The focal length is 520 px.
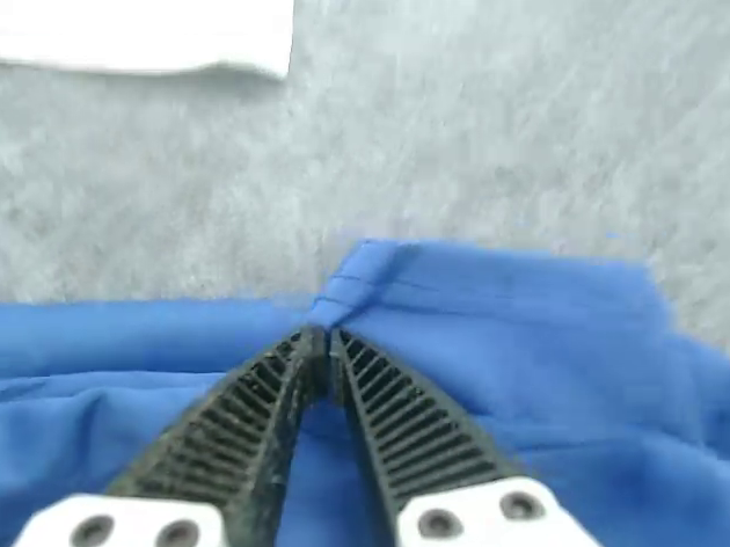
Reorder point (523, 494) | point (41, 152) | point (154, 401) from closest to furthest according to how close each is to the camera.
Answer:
point (523, 494), point (154, 401), point (41, 152)

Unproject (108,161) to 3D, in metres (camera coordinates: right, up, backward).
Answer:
(-0.077, 0.034, -0.157)

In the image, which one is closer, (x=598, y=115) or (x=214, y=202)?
(x=214, y=202)

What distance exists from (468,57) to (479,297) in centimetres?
8.6

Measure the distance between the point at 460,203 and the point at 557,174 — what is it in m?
0.037

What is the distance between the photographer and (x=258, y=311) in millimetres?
145

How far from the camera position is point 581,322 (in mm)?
153

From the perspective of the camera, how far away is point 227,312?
0.144m

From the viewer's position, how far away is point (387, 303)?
0.492 feet

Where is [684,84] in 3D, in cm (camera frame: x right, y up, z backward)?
(11.7, 7.0, -19.4)

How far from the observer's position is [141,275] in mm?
155

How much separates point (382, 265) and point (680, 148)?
0.124 metres

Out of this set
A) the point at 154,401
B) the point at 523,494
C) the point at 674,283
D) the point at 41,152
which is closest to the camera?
the point at 523,494

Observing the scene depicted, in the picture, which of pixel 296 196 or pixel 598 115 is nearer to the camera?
pixel 296 196

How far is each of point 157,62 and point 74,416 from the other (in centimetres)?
10.5

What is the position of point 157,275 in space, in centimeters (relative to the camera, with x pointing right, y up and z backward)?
(-6.2, -0.1, -15.5)

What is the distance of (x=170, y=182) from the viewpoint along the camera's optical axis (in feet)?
0.523

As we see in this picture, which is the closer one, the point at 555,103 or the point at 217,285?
the point at 217,285

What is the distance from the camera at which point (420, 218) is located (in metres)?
0.171

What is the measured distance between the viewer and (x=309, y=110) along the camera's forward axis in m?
0.169

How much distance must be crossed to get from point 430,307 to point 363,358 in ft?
0.110

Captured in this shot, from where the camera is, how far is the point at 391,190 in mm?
170

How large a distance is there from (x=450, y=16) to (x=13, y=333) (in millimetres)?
166
